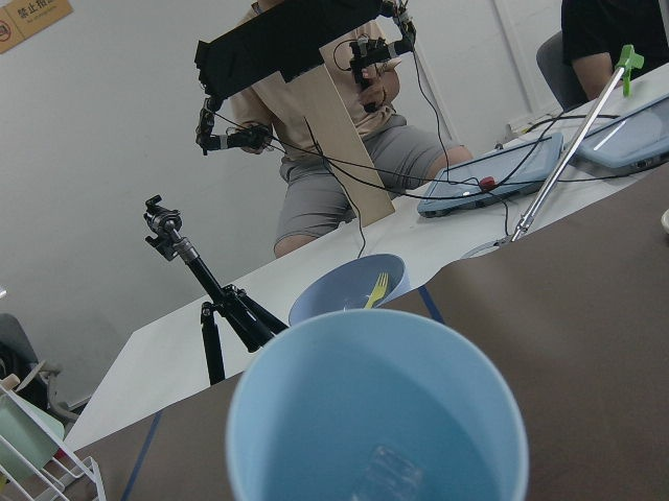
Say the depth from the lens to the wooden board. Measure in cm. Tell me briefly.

Roughly 112.5 centimeters.

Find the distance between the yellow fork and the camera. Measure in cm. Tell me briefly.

Looks like 78.2 centimeters.

